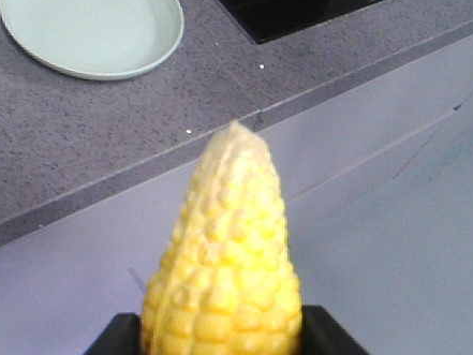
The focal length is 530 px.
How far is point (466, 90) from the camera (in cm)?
118.6
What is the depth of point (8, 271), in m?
0.567
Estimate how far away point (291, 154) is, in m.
0.815
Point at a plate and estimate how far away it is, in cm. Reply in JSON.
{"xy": [92, 28], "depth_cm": 59.5}
